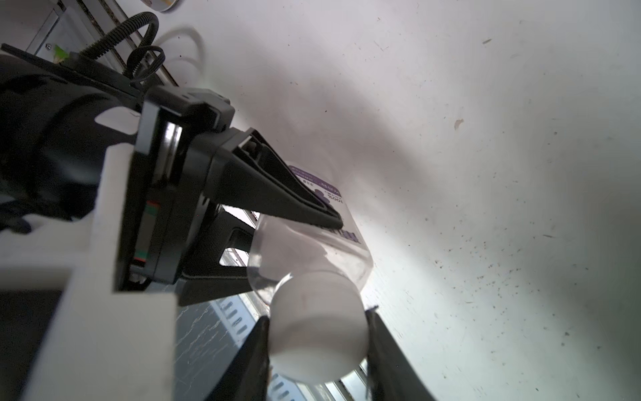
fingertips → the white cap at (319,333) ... 0.02 meters
